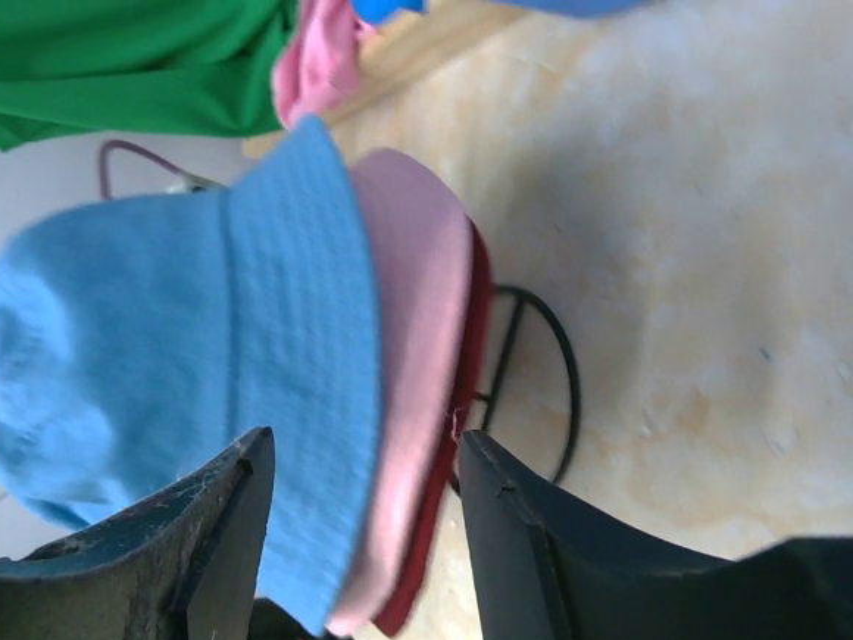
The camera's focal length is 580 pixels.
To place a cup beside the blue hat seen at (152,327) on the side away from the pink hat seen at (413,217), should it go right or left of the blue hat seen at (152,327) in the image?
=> left
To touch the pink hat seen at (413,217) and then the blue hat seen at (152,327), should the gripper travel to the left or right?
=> left
